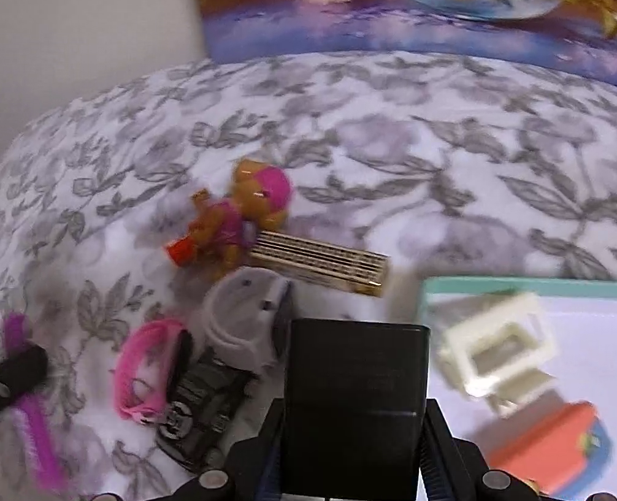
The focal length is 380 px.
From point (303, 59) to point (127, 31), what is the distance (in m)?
0.309

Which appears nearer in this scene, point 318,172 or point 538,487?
point 538,487

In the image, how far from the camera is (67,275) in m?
0.276

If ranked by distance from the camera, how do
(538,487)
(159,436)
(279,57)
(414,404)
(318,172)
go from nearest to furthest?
(414,404)
(538,487)
(159,436)
(318,172)
(279,57)

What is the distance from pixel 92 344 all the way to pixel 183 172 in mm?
161

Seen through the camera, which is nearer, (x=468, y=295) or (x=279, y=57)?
(x=468, y=295)

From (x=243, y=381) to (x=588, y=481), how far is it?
0.578 ft

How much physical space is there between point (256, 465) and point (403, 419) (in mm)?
40

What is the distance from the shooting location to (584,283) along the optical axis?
0.494 feet

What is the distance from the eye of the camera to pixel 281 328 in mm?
183

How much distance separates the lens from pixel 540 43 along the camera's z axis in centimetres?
29.4

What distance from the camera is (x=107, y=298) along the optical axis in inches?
10.02

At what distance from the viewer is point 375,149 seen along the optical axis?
0.877 ft

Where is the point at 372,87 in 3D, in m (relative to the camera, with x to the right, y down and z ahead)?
(0.055, -0.152, 0.322)

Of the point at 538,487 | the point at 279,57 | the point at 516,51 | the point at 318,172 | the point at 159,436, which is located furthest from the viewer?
the point at 279,57

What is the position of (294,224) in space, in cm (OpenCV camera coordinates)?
(-0.9, -1.7, 24.5)

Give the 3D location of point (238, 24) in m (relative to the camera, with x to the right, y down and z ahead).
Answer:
(-0.088, -0.269, 0.385)

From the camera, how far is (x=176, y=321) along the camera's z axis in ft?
0.699

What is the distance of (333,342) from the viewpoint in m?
0.100

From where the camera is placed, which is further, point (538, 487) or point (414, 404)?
point (538, 487)

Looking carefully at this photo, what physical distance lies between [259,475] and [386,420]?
0.036 meters

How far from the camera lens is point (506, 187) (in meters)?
0.229

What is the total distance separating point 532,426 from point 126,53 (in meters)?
0.654
